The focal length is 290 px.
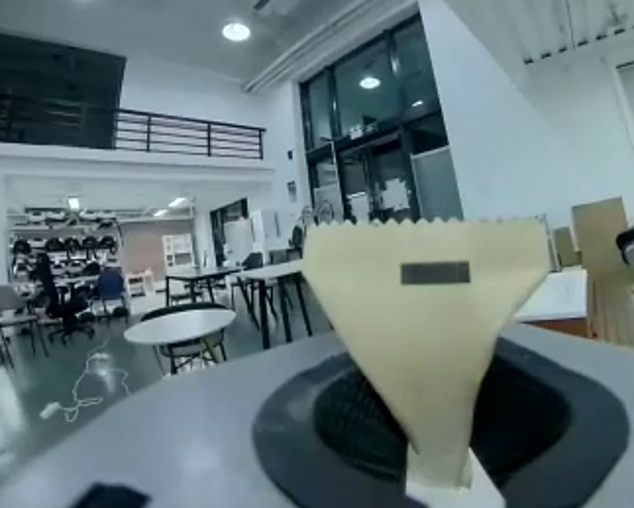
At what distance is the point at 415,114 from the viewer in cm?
430.0

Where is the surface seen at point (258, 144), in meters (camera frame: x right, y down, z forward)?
(-1.542, -2.592, 7.164)

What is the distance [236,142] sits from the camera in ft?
22.441

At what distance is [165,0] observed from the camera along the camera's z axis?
15.499ft

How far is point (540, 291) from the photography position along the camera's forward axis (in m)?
1.261

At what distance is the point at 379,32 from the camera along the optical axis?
4487 millimetres

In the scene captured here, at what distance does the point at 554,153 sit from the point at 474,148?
1.121 meters

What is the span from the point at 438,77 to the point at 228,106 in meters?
5.042

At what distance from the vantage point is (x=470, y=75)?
3.182m

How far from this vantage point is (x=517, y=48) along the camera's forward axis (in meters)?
2.169

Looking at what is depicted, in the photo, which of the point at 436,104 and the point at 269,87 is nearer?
the point at 436,104

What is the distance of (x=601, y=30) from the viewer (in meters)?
1.554

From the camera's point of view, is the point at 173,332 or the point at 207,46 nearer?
the point at 173,332

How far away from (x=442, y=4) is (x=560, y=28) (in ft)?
7.333

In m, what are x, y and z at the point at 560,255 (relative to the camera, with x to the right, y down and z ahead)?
(2.865, 0.202, 2.835)

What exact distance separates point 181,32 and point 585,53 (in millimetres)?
7632

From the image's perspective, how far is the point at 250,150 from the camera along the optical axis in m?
7.049

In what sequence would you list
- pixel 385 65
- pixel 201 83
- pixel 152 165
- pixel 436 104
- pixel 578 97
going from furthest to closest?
pixel 201 83 → pixel 152 165 → pixel 385 65 → pixel 436 104 → pixel 578 97

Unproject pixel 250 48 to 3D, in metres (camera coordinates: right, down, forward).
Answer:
(-1.928, -4.713, 6.220)

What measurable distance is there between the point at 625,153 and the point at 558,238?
1331mm

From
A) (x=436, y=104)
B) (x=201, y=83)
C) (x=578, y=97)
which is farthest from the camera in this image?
(x=201, y=83)

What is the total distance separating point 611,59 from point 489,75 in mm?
1645

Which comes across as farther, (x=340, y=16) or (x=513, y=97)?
(x=340, y=16)
